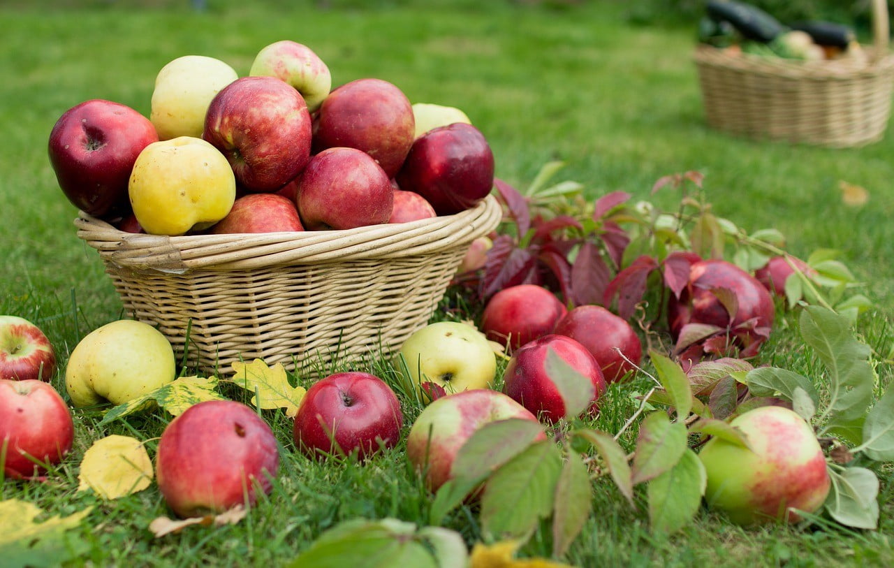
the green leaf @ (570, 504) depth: 0.637 metres
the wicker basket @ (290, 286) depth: 0.815 metres
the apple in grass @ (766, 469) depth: 0.688 metres
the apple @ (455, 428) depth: 0.700 metres
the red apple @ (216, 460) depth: 0.678 metres
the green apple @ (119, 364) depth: 0.802 metres
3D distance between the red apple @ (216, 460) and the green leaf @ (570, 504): 0.207 metres
